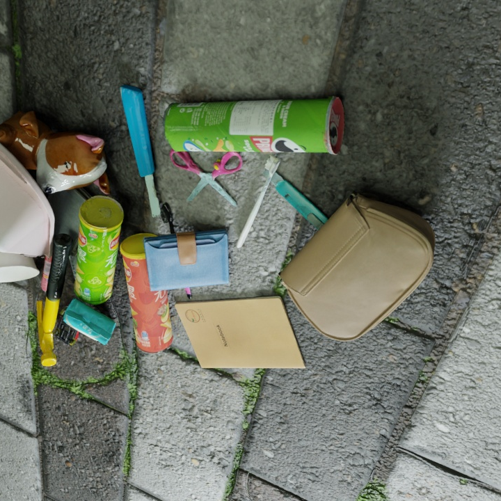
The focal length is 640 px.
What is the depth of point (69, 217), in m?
1.10
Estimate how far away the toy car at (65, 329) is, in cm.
128.5
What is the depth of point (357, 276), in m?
0.82
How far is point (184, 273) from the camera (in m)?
1.00
